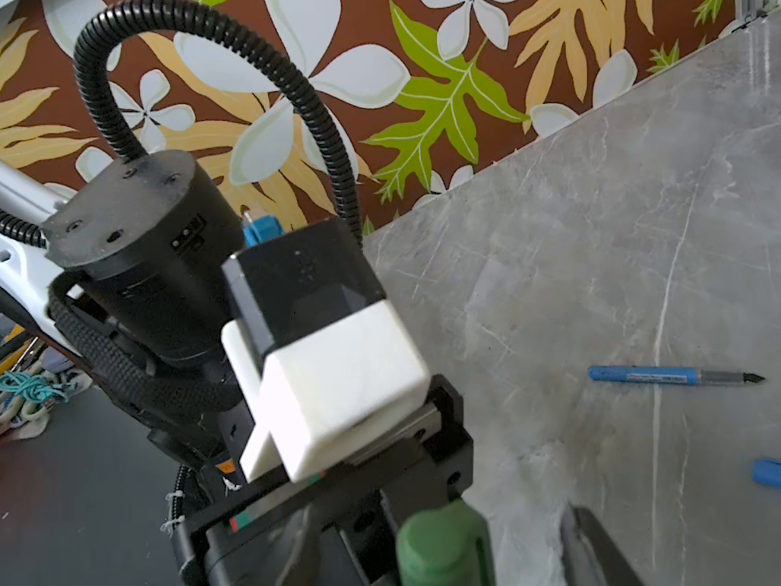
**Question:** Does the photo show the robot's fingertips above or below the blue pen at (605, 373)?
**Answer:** below

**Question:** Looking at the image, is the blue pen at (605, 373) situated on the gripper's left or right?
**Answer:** right

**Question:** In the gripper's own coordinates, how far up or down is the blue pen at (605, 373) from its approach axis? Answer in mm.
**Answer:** 185 down

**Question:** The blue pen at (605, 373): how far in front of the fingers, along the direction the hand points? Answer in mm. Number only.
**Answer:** 263

